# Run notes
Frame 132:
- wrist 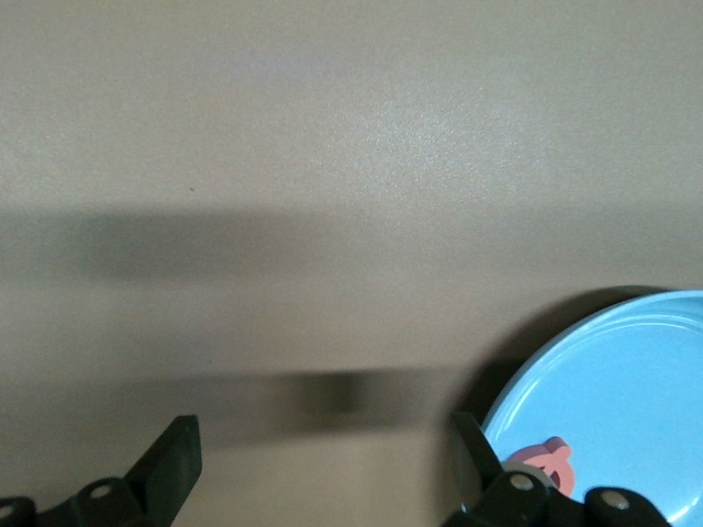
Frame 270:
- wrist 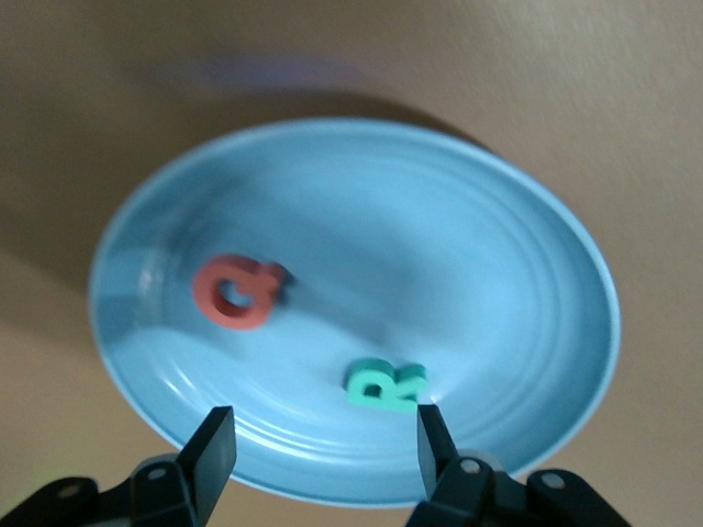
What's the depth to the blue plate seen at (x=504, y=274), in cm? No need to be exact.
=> Somewhere near 16 cm.
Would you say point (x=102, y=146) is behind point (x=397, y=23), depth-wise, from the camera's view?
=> Yes.
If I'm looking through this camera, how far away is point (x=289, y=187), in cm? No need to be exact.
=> Around 14 cm.
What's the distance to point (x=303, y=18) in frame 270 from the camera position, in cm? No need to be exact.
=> It's roughly 12 cm from the lens.
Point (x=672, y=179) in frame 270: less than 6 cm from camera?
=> No.
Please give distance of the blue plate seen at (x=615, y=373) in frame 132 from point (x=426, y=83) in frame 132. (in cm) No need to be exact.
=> About 17 cm, straight-line.
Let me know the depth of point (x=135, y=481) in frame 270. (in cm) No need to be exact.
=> I'd say 11 cm.
